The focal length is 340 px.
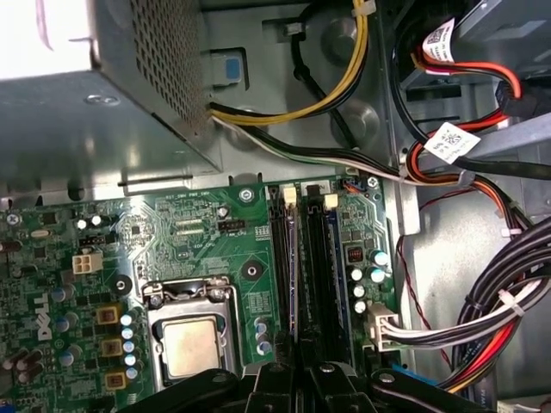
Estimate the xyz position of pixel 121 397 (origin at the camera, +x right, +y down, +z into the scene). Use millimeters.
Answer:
(-87, 106, 193)

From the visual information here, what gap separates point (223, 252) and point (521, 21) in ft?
0.563

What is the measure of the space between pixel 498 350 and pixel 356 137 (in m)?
0.131

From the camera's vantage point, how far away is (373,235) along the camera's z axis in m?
0.196

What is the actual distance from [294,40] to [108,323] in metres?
0.199

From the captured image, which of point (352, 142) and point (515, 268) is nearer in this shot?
point (515, 268)

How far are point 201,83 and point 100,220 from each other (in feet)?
0.308

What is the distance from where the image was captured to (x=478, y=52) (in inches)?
6.15

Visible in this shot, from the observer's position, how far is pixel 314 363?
0.114m

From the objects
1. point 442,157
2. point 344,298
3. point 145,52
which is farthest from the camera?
point 344,298

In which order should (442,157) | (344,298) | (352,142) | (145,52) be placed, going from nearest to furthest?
(145,52) < (442,157) < (344,298) < (352,142)

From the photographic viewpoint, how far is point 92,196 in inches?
7.89

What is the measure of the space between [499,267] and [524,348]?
0.112m

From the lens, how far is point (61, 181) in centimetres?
16.9

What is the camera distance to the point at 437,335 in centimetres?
15.3

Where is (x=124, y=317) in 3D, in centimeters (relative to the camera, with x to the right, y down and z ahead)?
(-8.3, 5.8, 18.7)

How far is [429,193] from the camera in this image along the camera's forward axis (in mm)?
210

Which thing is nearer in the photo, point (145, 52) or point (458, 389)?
point (145, 52)

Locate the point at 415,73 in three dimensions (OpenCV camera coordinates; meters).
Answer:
(0.076, -0.074, 0.182)

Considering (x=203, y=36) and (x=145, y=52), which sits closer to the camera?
(x=145, y=52)

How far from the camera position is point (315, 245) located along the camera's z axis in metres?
0.187

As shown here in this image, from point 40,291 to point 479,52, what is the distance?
0.260 m

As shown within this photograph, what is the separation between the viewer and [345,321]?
0.598 feet
